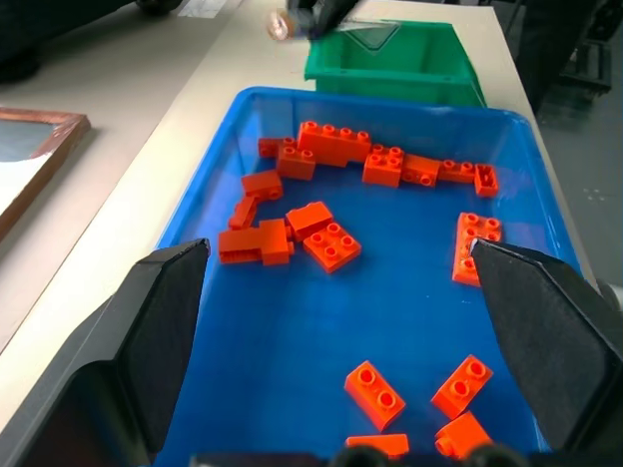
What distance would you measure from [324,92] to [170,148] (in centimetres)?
14.6

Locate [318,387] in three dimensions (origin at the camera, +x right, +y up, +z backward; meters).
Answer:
(0.004, -0.083, -0.211)

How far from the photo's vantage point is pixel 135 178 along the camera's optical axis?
32.3cm

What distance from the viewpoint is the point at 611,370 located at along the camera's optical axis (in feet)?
0.184

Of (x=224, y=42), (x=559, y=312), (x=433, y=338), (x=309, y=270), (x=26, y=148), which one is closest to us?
(x=559, y=312)

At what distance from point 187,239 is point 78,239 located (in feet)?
0.379

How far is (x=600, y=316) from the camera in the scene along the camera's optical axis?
6.1 centimetres

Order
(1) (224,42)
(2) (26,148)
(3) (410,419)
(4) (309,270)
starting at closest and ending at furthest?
(3) (410,419) < (4) (309,270) < (2) (26,148) < (1) (224,42)

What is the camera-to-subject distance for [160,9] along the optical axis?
525 millimetres

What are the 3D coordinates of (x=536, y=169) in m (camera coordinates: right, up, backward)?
(0.145, 0.042, -0.252)

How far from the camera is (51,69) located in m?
0.433

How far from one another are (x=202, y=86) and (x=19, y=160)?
18.8 cm

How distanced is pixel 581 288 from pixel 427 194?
250mm

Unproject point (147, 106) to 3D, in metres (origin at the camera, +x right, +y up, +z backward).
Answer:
(-0.166, 0.129, -0.392)

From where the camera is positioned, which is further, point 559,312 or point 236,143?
point 236,143

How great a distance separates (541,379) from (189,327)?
7.1 cm

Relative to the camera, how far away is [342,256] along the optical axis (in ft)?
0.842

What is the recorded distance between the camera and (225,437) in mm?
195

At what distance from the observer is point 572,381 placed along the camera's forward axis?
0.206 feet

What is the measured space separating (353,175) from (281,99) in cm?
8.4

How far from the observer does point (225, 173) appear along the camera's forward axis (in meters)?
0.267

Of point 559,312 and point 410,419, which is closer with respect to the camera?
point 559,312

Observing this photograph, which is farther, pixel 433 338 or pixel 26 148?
pixel 26 148
